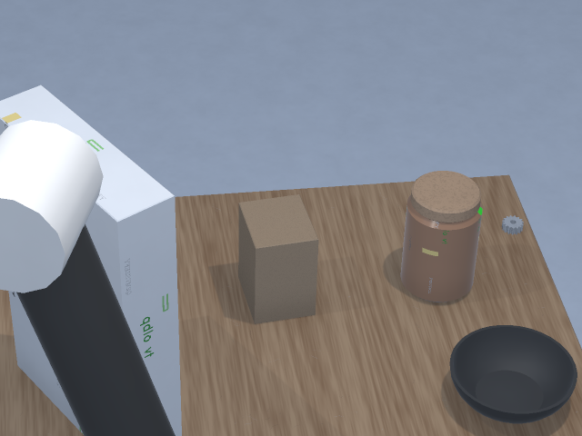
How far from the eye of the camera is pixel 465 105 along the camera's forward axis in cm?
317.5

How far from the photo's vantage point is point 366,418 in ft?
4.633

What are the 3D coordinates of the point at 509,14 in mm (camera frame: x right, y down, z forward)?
(497, -464, 3470)

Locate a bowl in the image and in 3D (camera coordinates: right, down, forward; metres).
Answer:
(513,373), at (0.212, 0.149, 1.457)

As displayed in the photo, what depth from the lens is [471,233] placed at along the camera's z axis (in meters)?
1.490

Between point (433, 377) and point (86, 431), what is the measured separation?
0.463 m

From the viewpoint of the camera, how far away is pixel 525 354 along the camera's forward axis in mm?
1462

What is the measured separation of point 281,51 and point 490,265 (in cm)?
179.9

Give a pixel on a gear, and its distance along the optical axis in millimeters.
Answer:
(512, 224), 1628 millimeters

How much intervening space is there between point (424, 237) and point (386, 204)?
180 millimetres

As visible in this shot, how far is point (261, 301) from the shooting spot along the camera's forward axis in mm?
1491

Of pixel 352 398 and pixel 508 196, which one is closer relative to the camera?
pixel 352 398

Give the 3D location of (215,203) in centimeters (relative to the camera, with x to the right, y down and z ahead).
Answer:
(-8.2, -1.6, 166.0)

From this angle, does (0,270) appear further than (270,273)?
No

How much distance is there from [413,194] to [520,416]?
248 millimetres

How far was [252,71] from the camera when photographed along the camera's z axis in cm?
325.9

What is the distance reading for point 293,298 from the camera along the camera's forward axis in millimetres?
1499

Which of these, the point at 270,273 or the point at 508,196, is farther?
the point at 508,196

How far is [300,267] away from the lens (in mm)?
1477
